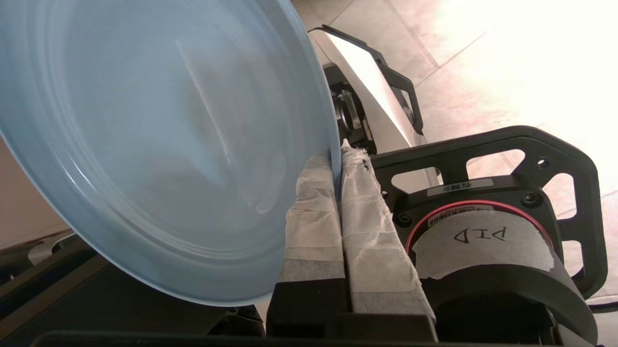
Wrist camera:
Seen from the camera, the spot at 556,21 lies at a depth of 33.7 inches.
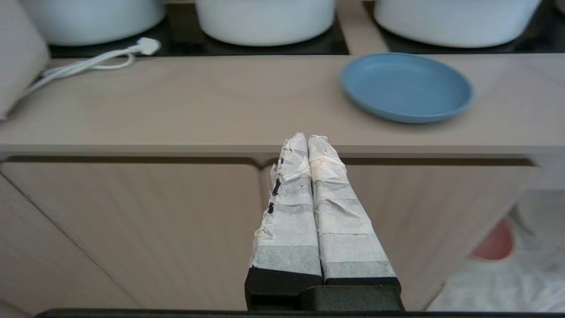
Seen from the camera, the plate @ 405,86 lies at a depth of 19.2 inches.
